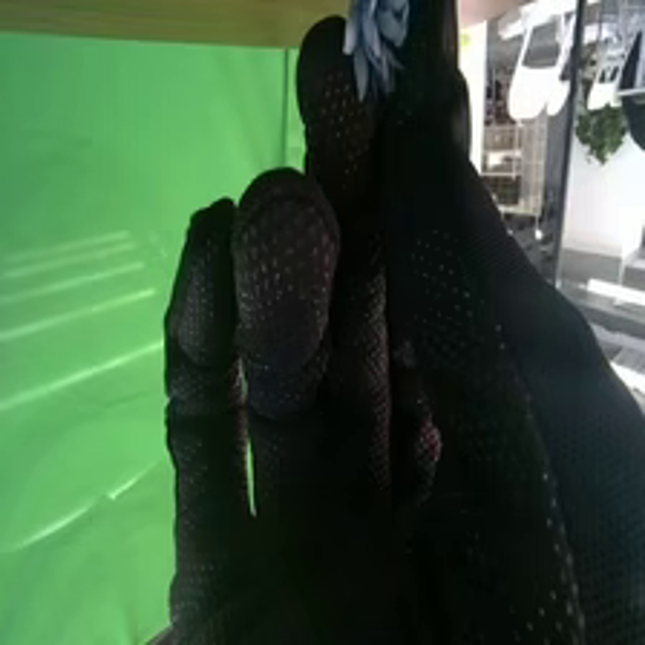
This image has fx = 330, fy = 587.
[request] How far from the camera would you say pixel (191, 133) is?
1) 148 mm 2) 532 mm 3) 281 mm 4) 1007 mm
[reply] 4
